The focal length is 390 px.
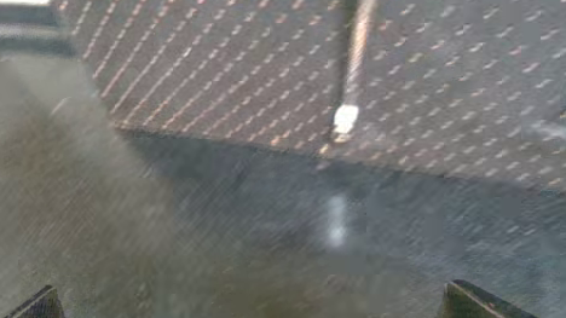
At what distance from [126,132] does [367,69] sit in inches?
11.29

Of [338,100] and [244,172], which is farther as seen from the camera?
[244,172]

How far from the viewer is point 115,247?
1.204 ft

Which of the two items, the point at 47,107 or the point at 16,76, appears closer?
the point at 47,107

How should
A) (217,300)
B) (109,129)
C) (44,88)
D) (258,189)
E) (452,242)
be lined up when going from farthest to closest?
(44,88)
(109,129)
(258,189)
(452,242)
(217,300)

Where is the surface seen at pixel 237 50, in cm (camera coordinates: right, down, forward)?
(-4.0, -9.4, 33.9)

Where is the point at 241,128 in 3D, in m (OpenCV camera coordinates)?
(-0.045, -0.032, 0.415)

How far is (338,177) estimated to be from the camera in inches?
15.81

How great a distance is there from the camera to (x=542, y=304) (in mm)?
325

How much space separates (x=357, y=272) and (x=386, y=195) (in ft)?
0.275

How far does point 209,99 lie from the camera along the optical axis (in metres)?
0.392

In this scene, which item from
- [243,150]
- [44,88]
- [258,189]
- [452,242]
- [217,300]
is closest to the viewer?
[217,300]

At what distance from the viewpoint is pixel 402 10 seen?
0.283m

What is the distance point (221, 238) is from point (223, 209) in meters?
0.031

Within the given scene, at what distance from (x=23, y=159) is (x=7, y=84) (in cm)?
15.5

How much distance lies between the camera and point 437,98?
13.09 inches

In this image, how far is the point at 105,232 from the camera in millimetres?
376

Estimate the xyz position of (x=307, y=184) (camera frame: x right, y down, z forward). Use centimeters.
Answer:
(2.4, 2.6, 39.8)

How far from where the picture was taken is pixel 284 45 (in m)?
0.325

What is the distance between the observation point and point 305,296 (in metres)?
0.335

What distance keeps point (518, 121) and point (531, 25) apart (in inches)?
3.36

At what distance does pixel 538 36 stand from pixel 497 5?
3.7cm

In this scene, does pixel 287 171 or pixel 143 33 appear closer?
pixel 143 33
